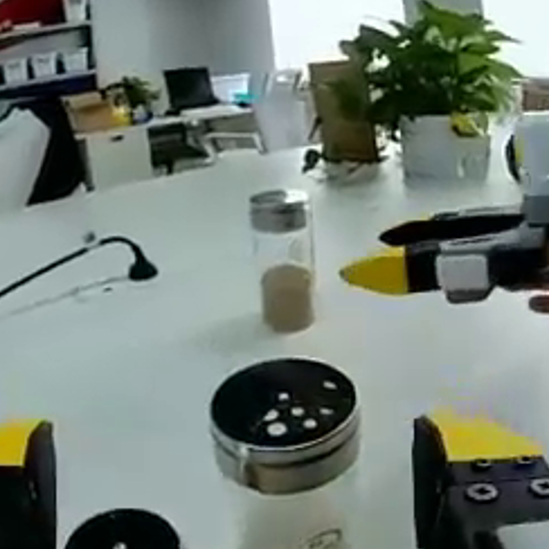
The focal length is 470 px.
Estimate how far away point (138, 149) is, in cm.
289.5
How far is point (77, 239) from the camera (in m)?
0.77
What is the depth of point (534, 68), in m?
2.09
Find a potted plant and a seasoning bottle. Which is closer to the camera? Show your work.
Potted plant: pixel (439, 84), depth: about 82.9 cm
Seasoning bottle: pixel (280, 214), depth: about 39.7 cm
Compare the depths: 39.7 < 82.9
Answer: seasoning bottle
